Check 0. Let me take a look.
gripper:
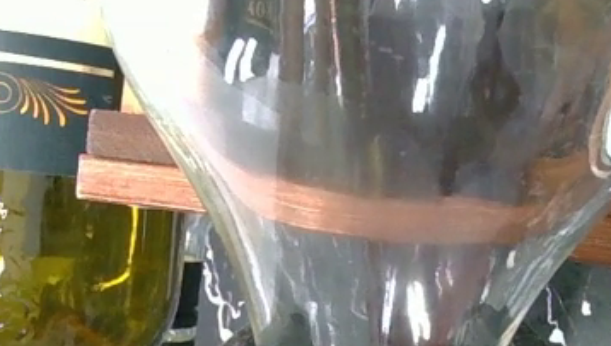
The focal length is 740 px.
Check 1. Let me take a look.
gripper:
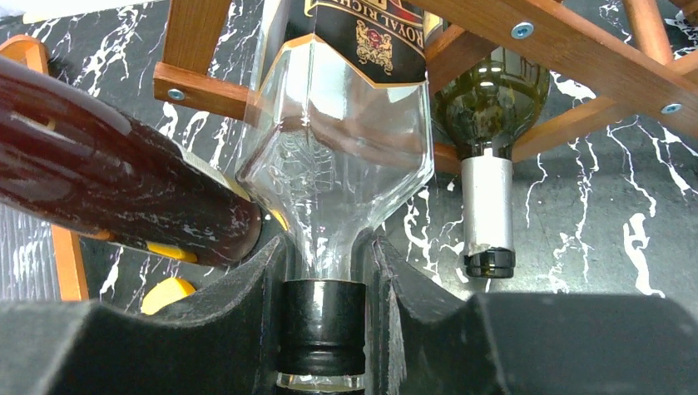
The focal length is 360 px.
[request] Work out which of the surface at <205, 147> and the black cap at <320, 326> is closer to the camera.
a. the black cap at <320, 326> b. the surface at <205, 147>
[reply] a. the black cap at <320, 326>
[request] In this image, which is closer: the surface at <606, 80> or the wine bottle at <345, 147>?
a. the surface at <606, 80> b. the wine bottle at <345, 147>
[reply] b. the wine bottle at <345, 147>
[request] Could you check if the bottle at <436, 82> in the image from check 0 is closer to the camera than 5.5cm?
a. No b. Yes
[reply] a. No
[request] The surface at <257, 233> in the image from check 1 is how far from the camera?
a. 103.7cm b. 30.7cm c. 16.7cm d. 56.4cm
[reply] b. 30.7cm
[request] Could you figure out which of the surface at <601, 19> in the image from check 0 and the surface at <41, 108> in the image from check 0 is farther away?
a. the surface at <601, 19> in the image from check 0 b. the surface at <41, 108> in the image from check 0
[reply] b. the surface at <41, 108> in the image from check 0
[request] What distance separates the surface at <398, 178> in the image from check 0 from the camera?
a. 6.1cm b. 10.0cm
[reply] b. 10.0cm
